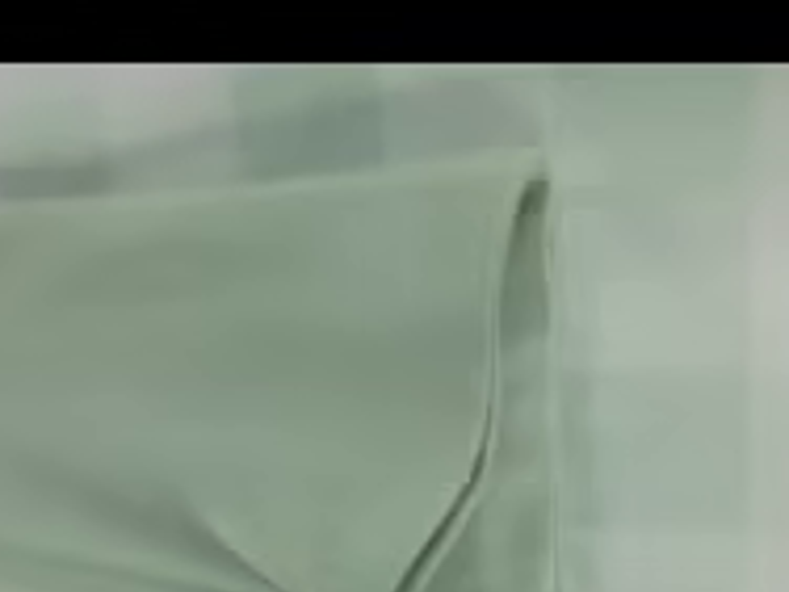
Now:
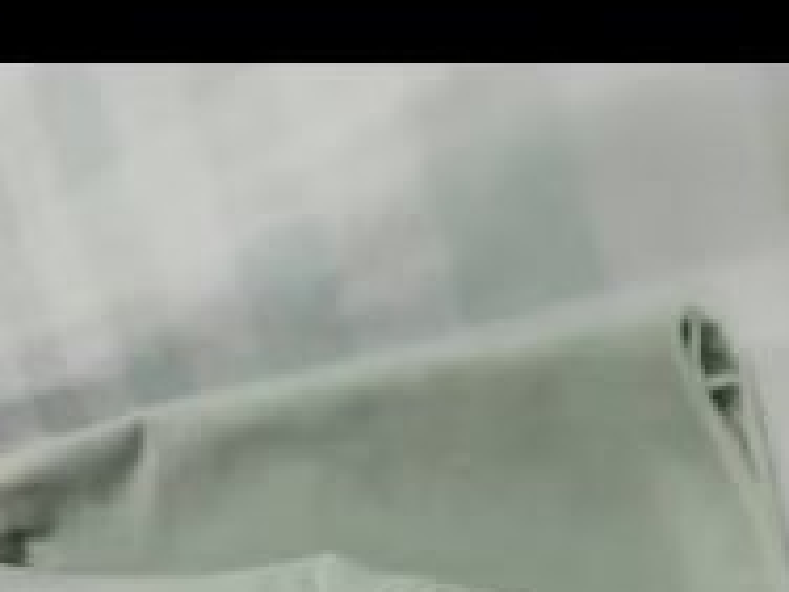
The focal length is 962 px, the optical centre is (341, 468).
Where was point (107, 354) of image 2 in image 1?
out of view
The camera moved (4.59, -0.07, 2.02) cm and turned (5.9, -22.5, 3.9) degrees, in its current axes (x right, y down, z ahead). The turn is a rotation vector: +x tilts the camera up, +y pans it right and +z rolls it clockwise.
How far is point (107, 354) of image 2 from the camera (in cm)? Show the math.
Same point in image 1: out of view, so can't triangulate
Estimated depth ≈ 38.0 cm
